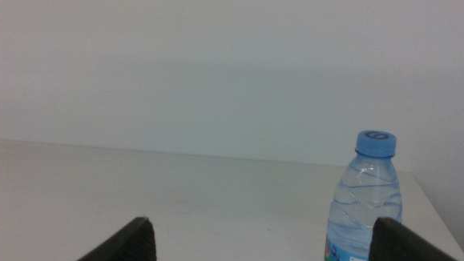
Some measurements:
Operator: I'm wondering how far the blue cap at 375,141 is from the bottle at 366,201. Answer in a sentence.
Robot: A string stretched from the bottle at 366,201 to the blue cap at 375,141 would measure 52 millimeters.
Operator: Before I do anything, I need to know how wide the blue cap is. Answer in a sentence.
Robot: The blue cap is roughly 31 millimeters across.
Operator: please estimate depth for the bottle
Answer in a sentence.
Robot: The estimated depth of the bottle from the camera is 311 millimeters.
